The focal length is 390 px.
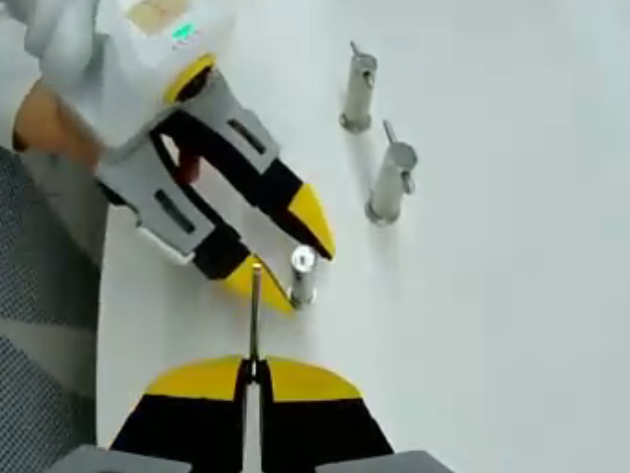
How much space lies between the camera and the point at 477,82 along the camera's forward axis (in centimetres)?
34.2

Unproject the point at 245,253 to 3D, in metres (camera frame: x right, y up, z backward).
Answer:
(-0.035, -0.009, -0.200)

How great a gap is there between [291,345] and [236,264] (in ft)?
0.228

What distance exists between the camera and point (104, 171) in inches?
6.32

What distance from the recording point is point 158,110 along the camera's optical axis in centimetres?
13.8

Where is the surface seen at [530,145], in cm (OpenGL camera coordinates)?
(19.9, 7.3, -31.1)

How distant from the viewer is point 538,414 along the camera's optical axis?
0.709ft

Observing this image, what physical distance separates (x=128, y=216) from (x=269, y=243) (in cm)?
10.7

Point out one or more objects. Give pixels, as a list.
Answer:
- cotter pin (254, 314)

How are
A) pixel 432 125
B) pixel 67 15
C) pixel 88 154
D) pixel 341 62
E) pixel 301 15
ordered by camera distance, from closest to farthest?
1. pixel 67 15
2. pixel 88 154
3. pixel 432 125
4. pixel 341 62
5. pixel 301 15

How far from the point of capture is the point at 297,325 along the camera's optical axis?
24.0cm

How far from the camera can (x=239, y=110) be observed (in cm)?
20.3

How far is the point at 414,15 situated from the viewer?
1.266ft

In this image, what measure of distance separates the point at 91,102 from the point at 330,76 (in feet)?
0.819

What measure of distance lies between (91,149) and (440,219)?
0.761ft

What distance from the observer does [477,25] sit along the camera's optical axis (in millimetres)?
388

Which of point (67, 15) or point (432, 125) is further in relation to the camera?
point (432, 125)

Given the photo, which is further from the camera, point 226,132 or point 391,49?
point 391,49
